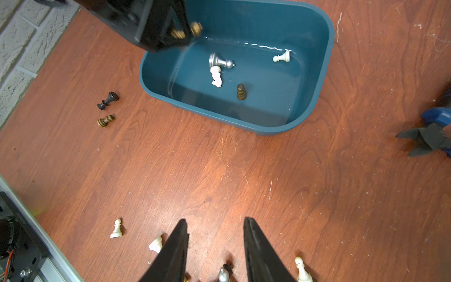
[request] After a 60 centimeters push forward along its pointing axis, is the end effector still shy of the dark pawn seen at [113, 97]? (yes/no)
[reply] no
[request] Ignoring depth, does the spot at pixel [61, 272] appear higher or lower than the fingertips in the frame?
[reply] lower
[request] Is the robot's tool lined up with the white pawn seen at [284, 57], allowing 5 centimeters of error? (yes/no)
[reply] no
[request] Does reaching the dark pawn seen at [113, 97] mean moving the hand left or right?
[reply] left
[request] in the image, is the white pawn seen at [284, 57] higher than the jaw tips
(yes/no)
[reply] yes
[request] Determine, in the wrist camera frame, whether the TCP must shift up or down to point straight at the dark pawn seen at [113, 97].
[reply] up
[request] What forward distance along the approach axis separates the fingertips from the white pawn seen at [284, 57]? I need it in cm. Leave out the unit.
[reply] 21.2
